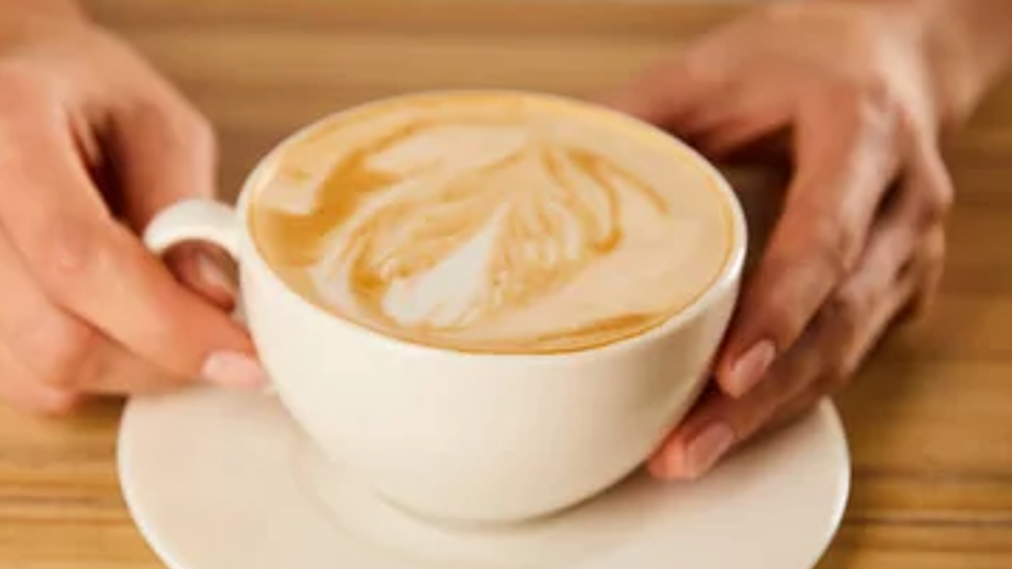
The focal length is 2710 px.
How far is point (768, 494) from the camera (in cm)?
59.9
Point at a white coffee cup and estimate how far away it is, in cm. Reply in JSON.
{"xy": [469, 395], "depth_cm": 54.6}
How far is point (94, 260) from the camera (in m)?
0.604
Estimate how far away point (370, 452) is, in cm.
56.7
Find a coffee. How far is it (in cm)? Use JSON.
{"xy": [491, 223], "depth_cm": 59.9}
